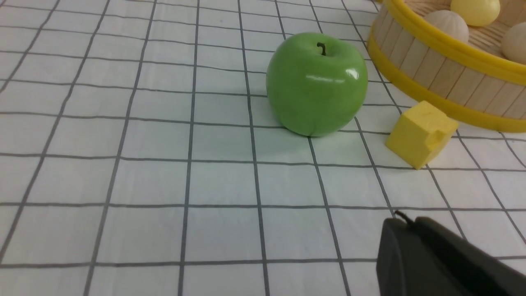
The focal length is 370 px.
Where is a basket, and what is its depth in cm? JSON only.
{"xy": [452, 73], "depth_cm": 33.4}
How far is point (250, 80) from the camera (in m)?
0.34
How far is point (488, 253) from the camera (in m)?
0.25
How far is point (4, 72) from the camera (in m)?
0.30
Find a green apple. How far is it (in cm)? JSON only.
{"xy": [317, 72], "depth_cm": 25.9}
